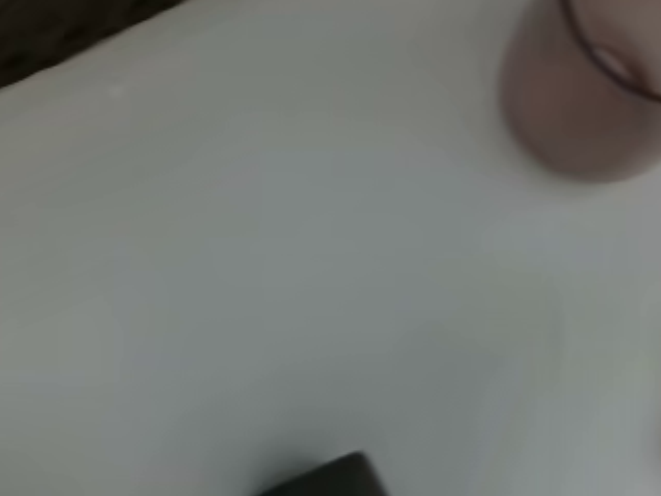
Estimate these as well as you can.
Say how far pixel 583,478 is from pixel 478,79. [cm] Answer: About 12.6 cm, straight-line.
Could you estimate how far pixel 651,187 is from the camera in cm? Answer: Close to 38.9 cm.
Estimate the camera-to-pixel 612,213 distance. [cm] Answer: It's roughly 38.5 cm from the lens.
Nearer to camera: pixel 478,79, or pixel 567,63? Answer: That would be pixel 567,63.
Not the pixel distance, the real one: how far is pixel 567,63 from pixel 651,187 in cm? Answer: 9.3 cm
